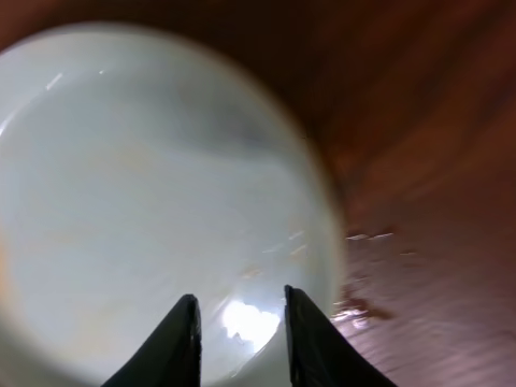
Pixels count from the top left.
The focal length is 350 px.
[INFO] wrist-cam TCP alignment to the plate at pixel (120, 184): left: 52mm, up: 8mm
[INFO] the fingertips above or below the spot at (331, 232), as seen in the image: below
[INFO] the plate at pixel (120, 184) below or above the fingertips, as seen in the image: above
